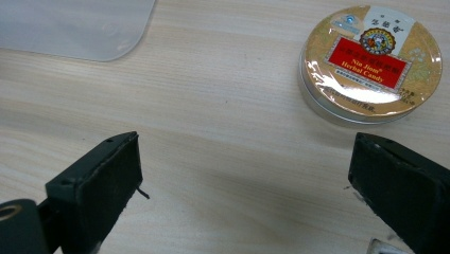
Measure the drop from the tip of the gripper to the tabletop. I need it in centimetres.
3.3 centimetres
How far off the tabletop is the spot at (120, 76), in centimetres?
0.0 centimetres
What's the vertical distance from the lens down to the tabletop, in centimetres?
14.3 centimetres
